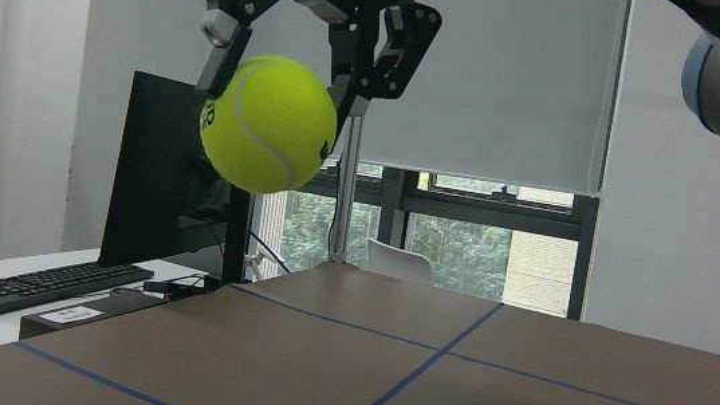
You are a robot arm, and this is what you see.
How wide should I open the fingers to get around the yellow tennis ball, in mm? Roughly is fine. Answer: 60 mm.
